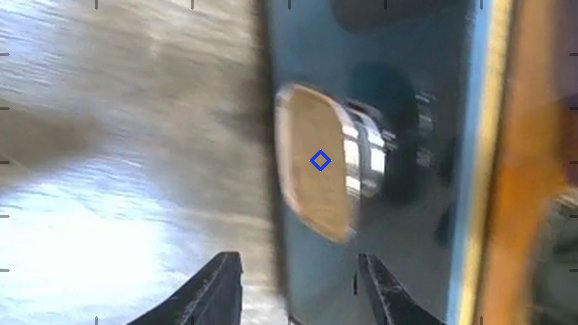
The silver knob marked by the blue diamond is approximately 2.8 cm in width.
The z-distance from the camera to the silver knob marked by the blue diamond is 14.6 cm.
